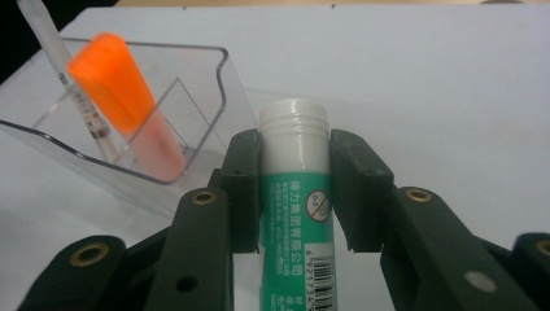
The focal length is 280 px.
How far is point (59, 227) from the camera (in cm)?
22.0
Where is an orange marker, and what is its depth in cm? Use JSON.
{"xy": [104, 69], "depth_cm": 10.7}
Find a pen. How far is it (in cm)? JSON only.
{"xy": [43, 18], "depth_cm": 15.4}
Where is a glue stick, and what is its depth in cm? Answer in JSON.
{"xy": [298, 281], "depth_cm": 8.1}
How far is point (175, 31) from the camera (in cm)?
34.6
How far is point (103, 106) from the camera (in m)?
0.12
